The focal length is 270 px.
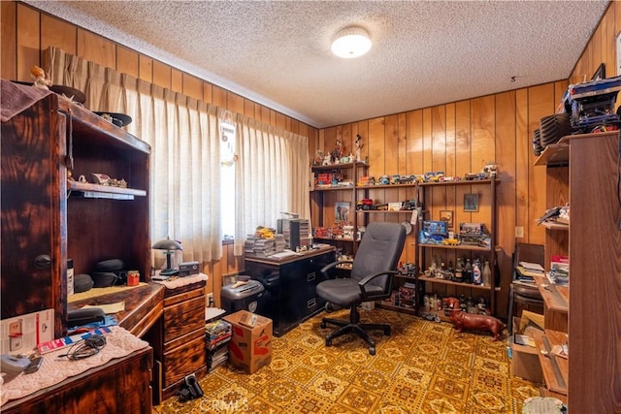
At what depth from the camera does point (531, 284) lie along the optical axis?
7.55 ft

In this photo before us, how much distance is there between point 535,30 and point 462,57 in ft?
1.56

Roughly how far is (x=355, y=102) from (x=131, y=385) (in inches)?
126

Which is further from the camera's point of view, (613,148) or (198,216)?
(198,216)

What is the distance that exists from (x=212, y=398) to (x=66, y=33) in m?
2.58

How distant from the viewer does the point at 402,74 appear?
255cm

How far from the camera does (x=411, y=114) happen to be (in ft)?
11.5

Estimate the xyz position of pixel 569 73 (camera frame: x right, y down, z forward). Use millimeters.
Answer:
(2388, -1237, 2502)

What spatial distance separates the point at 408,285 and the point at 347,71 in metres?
2.48

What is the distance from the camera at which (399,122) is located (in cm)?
361

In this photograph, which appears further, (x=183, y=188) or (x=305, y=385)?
(x=183, y=188)

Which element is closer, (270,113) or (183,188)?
(183,188)

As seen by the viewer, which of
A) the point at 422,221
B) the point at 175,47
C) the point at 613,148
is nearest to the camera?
the point at 613,148

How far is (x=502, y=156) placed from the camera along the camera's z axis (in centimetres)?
298

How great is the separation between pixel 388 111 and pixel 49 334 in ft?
12.0

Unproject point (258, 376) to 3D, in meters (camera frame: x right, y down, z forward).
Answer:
(-0.38, 1.25, 1.99)

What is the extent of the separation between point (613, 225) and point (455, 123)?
2426mm

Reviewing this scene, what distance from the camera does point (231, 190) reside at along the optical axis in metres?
2.90

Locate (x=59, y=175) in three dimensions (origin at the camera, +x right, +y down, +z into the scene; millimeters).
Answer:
(-959, -119, 1036)

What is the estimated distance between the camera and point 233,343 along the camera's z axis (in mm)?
2139

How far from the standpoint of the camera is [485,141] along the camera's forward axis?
3.07 meters

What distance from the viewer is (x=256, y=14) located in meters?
1.74

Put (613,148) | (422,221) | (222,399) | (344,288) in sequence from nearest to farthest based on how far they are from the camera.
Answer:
(613,148) → (222,399) → (344,288) → (422,221)
